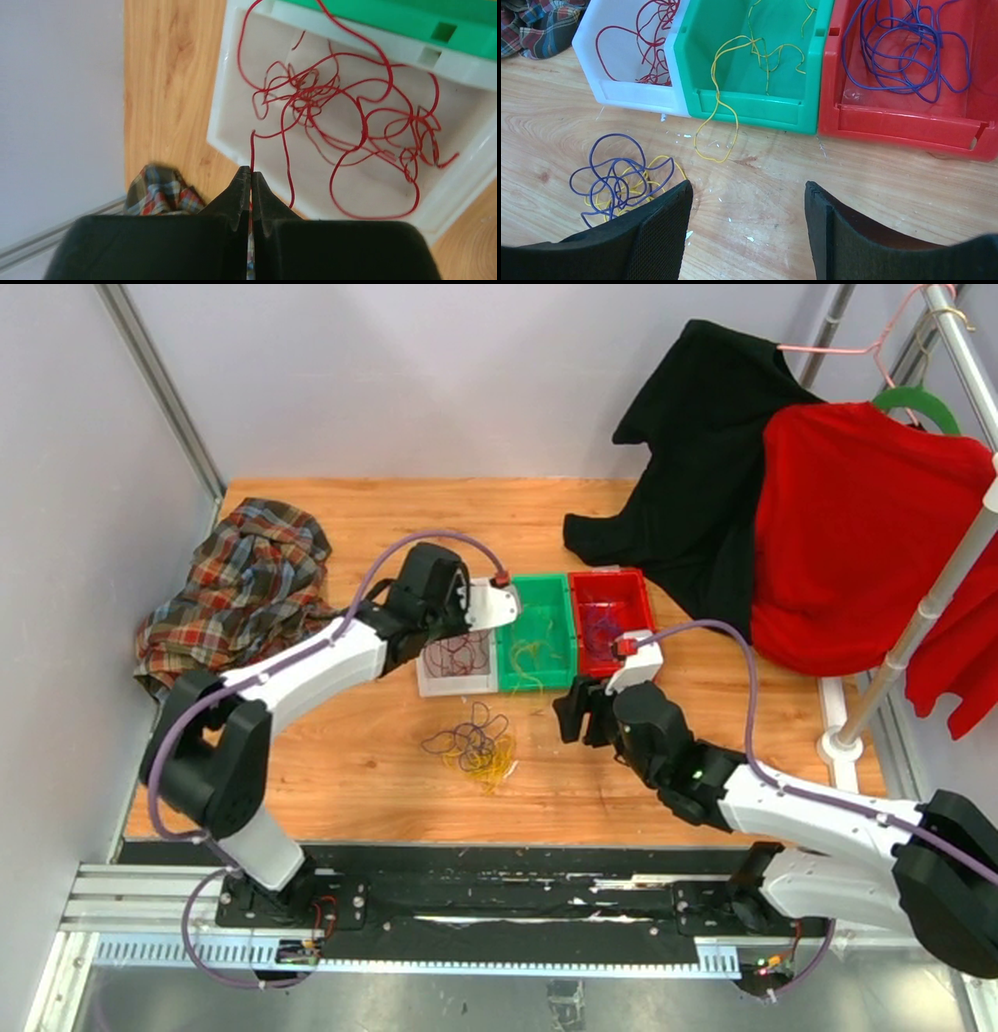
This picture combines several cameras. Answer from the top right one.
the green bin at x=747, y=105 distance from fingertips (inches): 4.1
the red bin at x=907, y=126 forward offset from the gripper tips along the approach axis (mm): 58
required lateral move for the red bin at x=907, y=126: right
